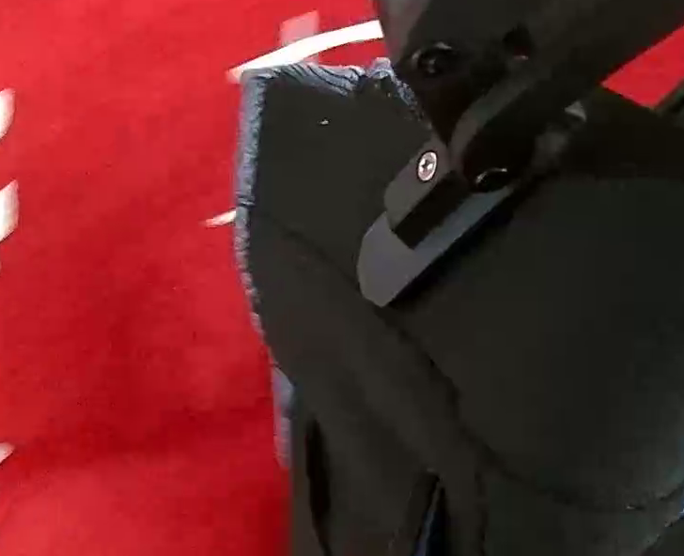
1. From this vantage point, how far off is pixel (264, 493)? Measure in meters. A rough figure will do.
0.37 meters
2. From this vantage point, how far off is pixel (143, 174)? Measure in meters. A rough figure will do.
0.33 meters
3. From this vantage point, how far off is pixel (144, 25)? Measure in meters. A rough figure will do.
0.30 meters
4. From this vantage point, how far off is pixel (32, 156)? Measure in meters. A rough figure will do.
0.33 meters
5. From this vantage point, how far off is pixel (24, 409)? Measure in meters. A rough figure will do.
0.40 meters
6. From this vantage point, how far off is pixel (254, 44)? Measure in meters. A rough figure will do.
0.30 meters
